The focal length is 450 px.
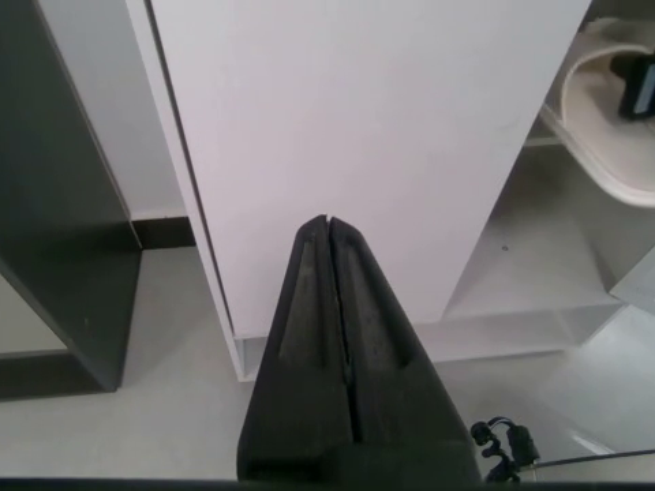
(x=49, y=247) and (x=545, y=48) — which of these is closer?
(x=545, y=48)

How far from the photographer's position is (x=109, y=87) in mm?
523

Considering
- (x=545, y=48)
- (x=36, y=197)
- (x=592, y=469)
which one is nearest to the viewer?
(x=545, y=48)

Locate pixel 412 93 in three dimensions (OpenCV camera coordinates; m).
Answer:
(0.054, -0.097, 0.290)

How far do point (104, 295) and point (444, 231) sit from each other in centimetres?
43.4

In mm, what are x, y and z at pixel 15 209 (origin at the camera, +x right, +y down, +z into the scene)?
(-283, -33, 381)

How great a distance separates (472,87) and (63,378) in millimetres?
582

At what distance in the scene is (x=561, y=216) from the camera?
62.4 centimetres

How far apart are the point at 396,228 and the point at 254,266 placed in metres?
0.13

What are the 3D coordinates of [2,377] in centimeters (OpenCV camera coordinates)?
(-43.1, 17.5, 55.0)

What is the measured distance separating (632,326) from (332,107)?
2.075 ft

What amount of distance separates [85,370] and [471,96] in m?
0.55

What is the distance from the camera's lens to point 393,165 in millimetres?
335

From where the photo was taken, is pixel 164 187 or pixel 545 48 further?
pixel 164 187

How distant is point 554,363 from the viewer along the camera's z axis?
0.65 meters

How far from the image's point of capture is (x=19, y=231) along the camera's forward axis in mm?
385

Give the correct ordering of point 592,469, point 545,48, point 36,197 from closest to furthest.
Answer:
point 545,48, point 36,197, point 592,469

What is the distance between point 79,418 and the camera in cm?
55.5

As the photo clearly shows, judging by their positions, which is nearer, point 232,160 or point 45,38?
point 232,160

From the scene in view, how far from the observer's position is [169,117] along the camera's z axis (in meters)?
0.28

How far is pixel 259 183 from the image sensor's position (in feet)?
1.08

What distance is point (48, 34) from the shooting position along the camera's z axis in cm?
46.5

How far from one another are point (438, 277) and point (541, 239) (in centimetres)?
22.6
